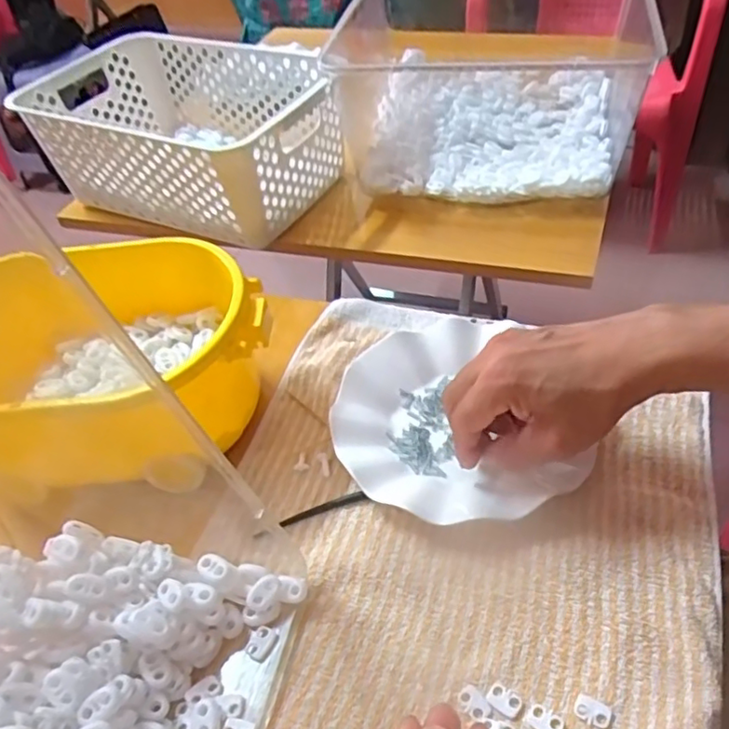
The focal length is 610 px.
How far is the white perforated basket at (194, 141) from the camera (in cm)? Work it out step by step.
Edges: (5, 104), (343, 146)
Physical span ≈ 36.7 cm
Span in the image = sqrt((343 - 5)^2 + (146 - 104)^2) = 341 px
Depth = focal length * physical span / span in the image = 610 * 36.7 / 341 = 65.7 cm
